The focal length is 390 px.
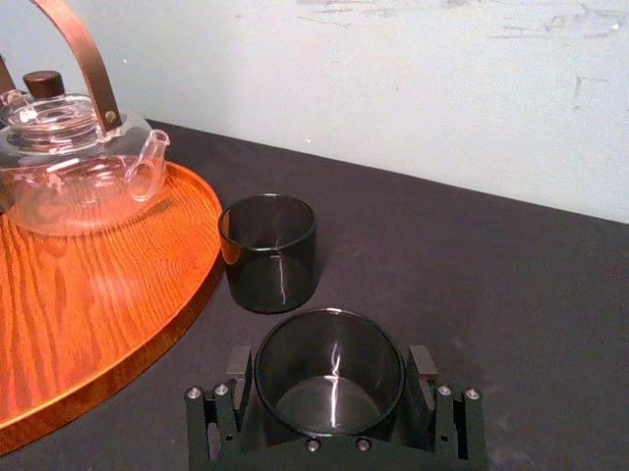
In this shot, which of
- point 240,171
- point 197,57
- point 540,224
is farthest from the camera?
point 197,57

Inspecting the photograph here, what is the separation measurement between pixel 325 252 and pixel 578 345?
0.188 metres

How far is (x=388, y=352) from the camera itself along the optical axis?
18.4cm

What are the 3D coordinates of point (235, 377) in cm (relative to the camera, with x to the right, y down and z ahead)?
(-3.4, 5.6, 16.0)

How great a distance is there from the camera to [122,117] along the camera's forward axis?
338mm

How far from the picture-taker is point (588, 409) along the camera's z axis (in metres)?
0.212

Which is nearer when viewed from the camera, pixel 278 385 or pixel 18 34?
pixel 278 385

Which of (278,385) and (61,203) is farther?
(61,203)

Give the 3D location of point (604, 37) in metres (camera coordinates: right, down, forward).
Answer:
(0.226, -0.161, 0.302)

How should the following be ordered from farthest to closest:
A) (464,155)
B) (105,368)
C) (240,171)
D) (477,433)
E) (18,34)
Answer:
(18,34), (240,171), (464,155), (105,368), (477,433)

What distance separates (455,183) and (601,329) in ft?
0.684

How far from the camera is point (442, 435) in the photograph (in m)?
0.140

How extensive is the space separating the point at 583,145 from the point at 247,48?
364 millimetres

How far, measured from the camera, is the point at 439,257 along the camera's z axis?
318 mm

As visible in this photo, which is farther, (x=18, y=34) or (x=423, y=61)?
(x=18, y=34)

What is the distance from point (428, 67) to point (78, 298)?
36.3 cm

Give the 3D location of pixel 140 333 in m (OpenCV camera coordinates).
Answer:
(-0.117, 0.061, 0.254)

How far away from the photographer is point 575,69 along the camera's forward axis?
320mm

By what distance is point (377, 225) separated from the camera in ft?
1.167

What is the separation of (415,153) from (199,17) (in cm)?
29.9

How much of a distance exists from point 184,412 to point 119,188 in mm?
199

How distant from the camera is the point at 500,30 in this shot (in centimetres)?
32.8

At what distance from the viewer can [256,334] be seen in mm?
258
